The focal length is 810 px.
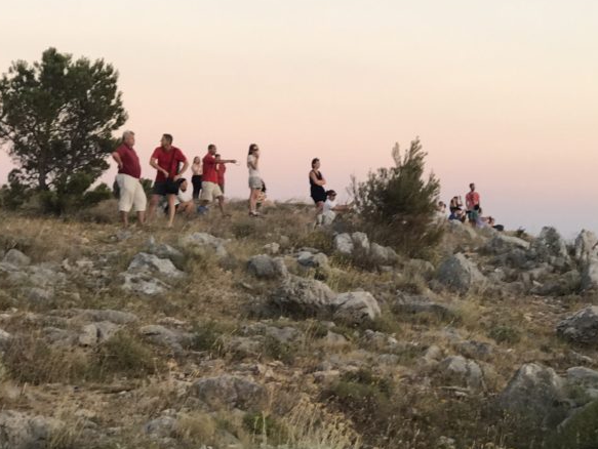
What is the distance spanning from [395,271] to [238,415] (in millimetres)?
8716

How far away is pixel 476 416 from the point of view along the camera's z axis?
7.94 m

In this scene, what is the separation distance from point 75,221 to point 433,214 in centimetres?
779

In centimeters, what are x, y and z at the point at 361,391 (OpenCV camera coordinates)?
(63, 166, 806)

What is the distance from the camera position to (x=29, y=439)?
5.66 metres

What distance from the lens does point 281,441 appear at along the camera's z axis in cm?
636

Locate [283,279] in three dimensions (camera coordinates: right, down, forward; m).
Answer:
(-0.24, 0.89, 13.10)

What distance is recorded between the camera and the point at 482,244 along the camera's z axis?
19106 millimetres

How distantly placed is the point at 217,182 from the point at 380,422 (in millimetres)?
13452

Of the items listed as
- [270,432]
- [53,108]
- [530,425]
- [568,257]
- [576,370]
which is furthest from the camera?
[53,108]

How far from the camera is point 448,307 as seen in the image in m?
12.4

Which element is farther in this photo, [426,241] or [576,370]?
[426,241]

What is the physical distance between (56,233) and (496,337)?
28.3 feet

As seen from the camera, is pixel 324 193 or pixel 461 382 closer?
pixel 461 382

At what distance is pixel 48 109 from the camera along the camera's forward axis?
30.1 meters

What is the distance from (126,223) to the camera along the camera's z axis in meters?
17.0

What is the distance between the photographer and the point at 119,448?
568cm

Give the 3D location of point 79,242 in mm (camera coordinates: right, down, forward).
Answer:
(-3939, 327, 14778)

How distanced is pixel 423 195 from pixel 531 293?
325 cm

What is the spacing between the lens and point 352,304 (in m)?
11.2

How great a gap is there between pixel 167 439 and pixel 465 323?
677 centimetres

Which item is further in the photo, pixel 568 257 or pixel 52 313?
pixel 568 257

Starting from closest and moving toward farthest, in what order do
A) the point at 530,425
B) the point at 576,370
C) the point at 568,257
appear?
the point at 530,425, the point at 576,370, the point at 568,257
